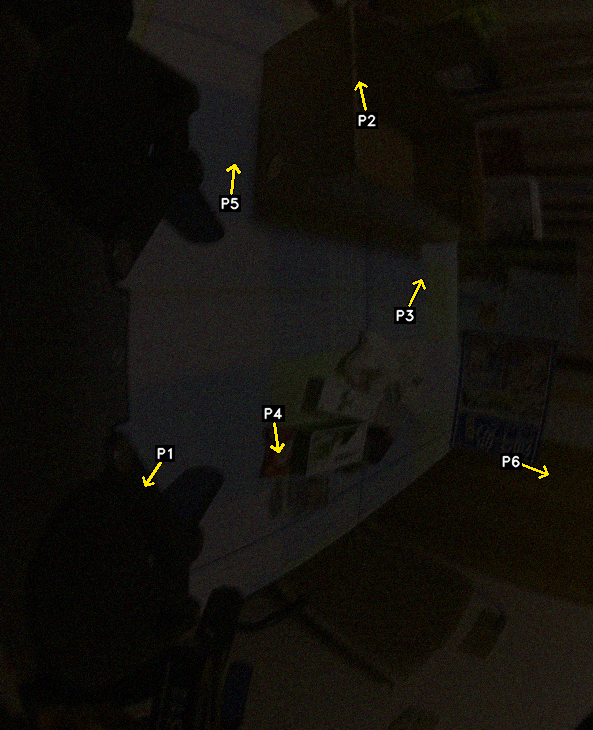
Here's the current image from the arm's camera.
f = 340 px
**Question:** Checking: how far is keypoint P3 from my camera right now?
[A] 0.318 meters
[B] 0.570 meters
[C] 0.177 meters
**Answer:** B

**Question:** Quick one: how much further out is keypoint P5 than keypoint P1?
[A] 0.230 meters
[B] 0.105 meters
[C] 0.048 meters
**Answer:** A

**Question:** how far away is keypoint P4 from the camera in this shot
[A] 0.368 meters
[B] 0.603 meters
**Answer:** A

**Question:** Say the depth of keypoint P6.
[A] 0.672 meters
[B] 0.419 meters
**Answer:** A

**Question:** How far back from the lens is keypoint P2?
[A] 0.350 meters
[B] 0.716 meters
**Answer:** A

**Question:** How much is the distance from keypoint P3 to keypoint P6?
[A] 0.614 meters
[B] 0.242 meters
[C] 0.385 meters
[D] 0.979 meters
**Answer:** A

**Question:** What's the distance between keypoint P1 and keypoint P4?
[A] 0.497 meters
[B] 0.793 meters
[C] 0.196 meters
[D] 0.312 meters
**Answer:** D

